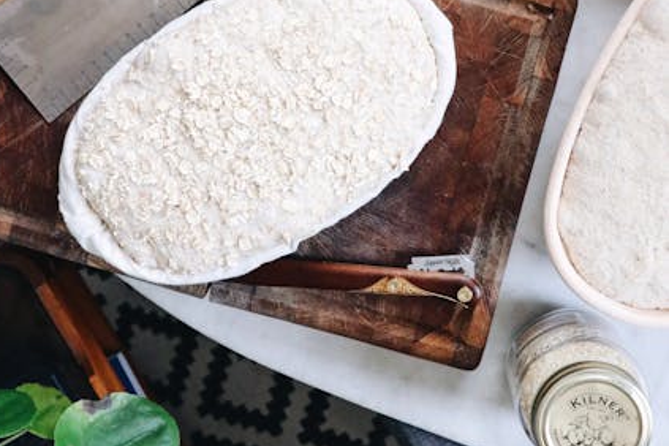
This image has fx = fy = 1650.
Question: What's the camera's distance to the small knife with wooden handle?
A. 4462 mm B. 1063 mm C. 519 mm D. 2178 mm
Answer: B

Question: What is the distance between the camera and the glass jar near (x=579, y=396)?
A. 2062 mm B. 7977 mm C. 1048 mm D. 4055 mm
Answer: C

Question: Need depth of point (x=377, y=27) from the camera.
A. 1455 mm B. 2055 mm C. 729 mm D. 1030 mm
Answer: D

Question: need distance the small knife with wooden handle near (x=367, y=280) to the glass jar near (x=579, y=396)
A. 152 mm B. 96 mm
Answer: A

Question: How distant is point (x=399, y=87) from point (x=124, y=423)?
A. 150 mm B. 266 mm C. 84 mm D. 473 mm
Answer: B

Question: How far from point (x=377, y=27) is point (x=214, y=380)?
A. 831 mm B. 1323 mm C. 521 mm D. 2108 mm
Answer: C

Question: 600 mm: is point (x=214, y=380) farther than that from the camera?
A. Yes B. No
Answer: A

